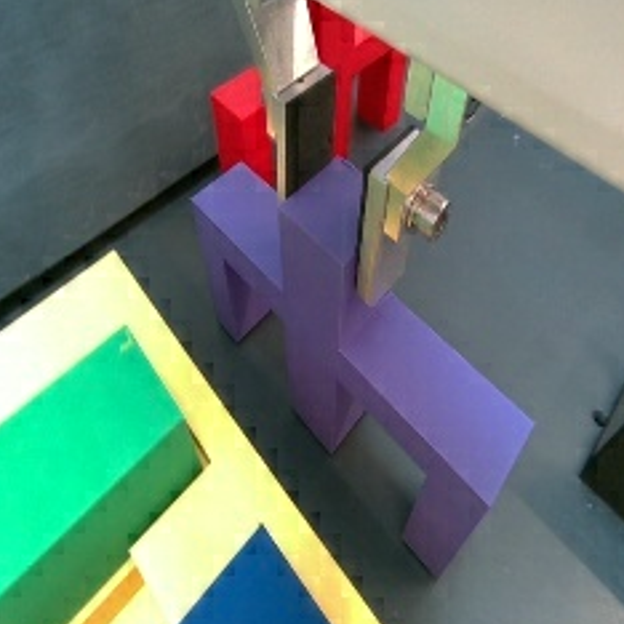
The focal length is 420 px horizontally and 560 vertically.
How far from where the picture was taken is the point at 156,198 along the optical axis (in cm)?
30.3

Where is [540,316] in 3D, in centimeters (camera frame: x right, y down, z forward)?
(13.8, 0.2, 25.2)

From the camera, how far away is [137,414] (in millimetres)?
128

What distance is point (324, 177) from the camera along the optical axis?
16.2cm

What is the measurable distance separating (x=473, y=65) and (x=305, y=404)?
16.1 cm

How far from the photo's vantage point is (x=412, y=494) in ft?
0.653

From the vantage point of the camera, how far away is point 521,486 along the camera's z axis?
7.92 inches

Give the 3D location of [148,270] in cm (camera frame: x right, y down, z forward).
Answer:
(-10.6, -2.0, 26.9)

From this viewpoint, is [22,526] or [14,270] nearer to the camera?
[22,526]

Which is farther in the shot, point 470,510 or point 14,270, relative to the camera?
point 14,270

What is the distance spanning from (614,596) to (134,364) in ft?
0.689

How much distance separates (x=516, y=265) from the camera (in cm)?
27.2

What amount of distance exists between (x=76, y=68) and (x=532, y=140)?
0.336 meters

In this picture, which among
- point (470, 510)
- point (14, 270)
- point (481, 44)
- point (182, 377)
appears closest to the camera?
point (481, 44)

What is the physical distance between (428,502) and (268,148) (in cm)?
17.4

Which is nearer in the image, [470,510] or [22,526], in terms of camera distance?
[22,526]

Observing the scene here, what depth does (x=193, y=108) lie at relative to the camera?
0.301 meters

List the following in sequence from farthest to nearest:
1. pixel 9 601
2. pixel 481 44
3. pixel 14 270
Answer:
pixel 14 270
pixel 9 601
pixel 481 44

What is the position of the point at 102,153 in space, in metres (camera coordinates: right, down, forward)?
(-0.136, -0.077, 0.270)

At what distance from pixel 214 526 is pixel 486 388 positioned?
105 millimetres

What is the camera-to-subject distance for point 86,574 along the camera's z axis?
12.8 centimetres

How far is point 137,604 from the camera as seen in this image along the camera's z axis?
0.152 m
